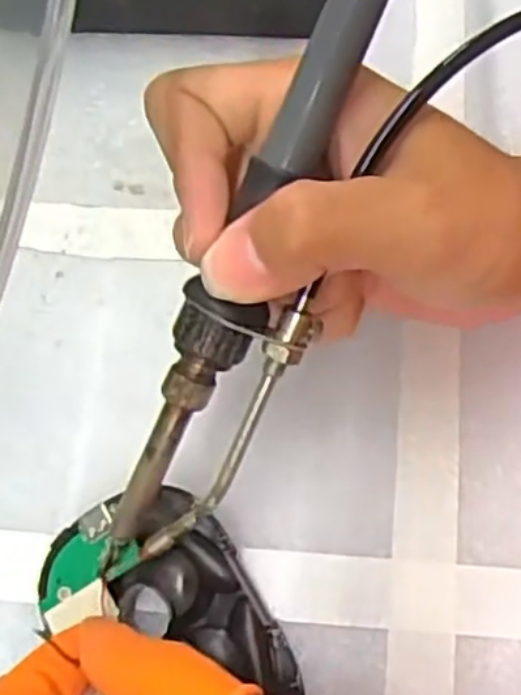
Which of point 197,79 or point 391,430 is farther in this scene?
point 391,430

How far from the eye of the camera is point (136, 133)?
0.999 feet

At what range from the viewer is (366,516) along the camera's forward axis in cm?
25.3

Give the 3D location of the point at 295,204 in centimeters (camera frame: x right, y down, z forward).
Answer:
(0.8, -3.1, 18.1)

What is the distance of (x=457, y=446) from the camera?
0.847 feet

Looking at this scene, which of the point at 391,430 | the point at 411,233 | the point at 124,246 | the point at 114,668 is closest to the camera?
the point at 411,233

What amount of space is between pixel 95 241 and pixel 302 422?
0.313ft

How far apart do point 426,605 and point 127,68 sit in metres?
0.217

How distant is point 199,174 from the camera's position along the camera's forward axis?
7.99 inches

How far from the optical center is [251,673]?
0.227 metres

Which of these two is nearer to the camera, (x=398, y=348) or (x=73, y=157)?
(x=398, y=348)

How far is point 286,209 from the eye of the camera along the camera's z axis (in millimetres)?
181

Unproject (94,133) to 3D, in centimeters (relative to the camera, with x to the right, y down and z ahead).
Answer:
(-6.0, -7.8, 30.5)

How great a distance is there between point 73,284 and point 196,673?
0.446 ft

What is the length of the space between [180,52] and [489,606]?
0.224m

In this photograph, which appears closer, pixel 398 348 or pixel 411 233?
pixel 411 233

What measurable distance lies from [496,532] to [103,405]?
0.421 ft

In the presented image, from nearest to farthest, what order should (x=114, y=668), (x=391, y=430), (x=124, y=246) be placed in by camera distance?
(x=114, y=668) < (x=391, y=430) < (x=124, y=246)

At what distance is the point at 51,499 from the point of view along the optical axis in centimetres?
26.3

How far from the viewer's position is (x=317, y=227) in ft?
0.594

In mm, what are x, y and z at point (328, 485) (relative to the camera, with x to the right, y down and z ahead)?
(21, 42, 257)

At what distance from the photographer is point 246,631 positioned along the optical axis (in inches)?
9.12

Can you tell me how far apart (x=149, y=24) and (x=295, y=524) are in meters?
0.192
